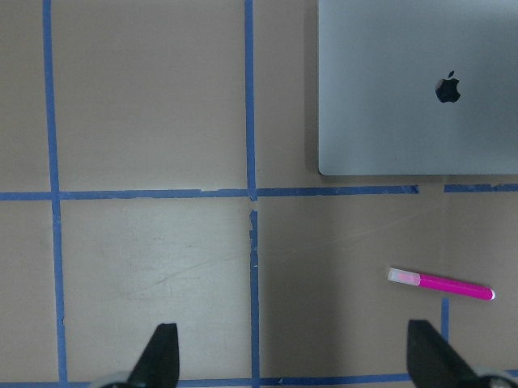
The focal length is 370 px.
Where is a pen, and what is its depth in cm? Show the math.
Position in the image: (441, 284)
Edge pixels: (388, 273), (495, 295)
Apparent span = √((495 - 388)² + (295 - 273)²) = 109 px
Physical span ≈ 13.8 cm
Depth = focal length · physical span / apparent span = 370 · 13.8 / 109 = 46.8 cm
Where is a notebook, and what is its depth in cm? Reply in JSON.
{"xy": [421, 81], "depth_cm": 45.1}
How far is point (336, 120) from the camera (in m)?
0.45
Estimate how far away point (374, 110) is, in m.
0.45
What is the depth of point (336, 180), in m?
0.46
